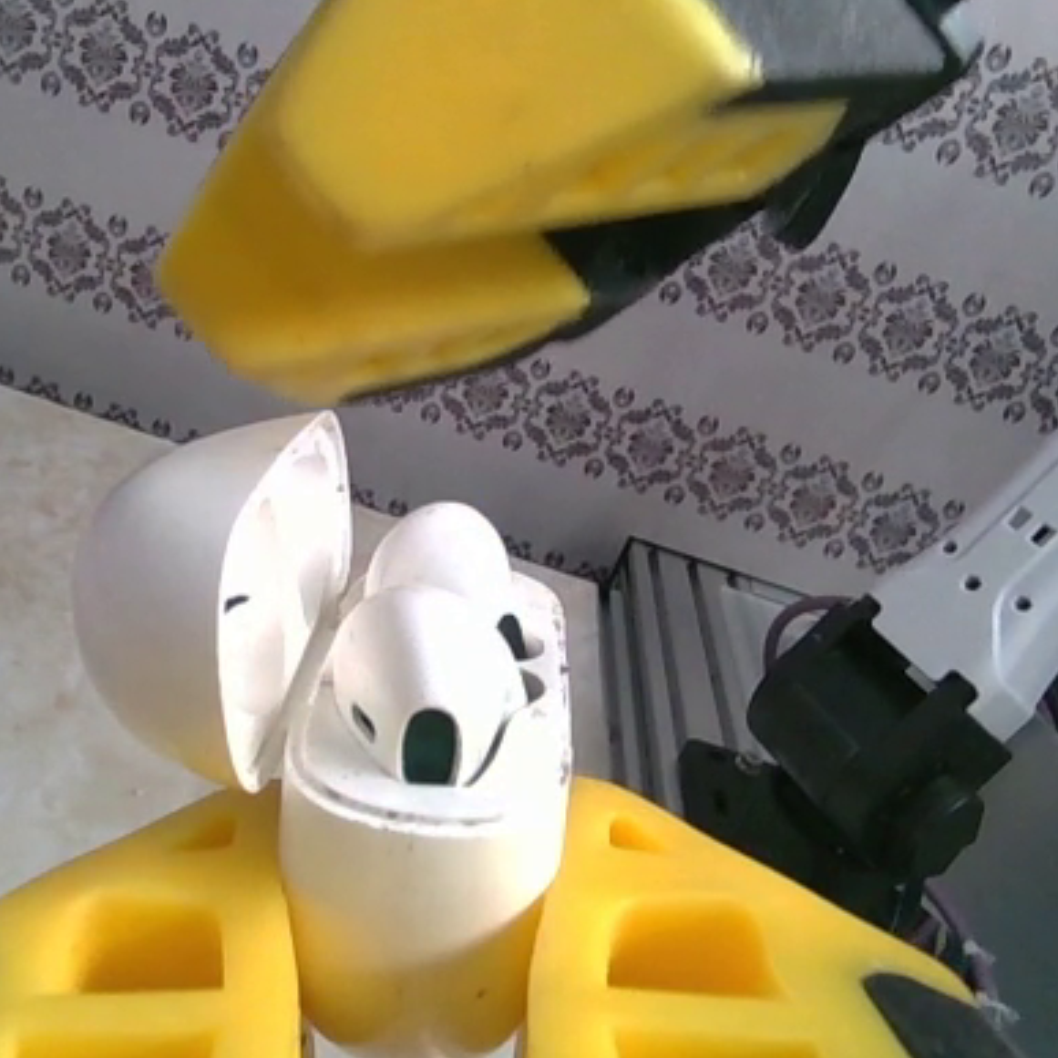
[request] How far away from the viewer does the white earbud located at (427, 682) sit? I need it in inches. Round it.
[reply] roughly 3 inches
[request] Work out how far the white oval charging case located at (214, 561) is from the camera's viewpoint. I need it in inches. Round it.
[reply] roughly 3 inches
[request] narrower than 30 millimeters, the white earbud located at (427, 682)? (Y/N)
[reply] Y
